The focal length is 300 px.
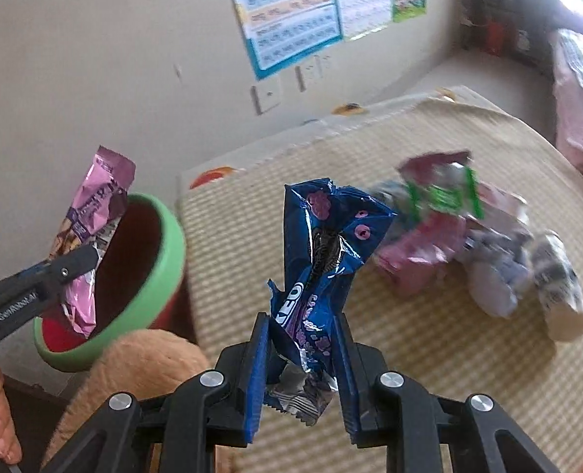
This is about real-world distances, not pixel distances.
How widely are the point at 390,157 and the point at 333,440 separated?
1.025ft

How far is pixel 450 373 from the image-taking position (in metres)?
0.193

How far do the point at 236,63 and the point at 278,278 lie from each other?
23.69 inches

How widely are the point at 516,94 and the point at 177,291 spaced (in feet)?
6.195

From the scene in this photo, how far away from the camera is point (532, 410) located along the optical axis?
150 millimetres

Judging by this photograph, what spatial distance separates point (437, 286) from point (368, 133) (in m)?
0.239

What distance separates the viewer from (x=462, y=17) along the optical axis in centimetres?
146.2

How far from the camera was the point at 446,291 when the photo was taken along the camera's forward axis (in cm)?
23.5

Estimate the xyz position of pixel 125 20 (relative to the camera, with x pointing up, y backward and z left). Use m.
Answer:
(0.414, -0.397, 0.318)

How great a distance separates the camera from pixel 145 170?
607 millimetres

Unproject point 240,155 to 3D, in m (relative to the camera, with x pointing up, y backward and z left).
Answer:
(0.115, -0.413, 0.073)

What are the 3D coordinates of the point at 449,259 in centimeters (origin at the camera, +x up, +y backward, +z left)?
(-1.8, -23.0, -13.4)

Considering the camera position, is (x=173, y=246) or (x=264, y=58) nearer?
(x=173, y=246)

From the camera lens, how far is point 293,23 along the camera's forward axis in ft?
2.253

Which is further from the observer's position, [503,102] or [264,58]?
[503,102]

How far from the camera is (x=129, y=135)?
1.764 feet

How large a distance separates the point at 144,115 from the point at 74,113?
0.157 m

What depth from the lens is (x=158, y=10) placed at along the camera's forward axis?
0.431 meters

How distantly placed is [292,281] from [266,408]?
0.485 feet

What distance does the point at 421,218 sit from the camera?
0.792ft

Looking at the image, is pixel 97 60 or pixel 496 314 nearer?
pixel 496 314

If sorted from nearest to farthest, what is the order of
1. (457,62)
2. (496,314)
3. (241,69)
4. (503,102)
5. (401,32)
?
(496,314), (241,69), (401,32), (503,102), (457,62)

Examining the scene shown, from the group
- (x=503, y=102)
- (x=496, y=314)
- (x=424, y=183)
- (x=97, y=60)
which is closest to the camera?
(x=496, y=314)
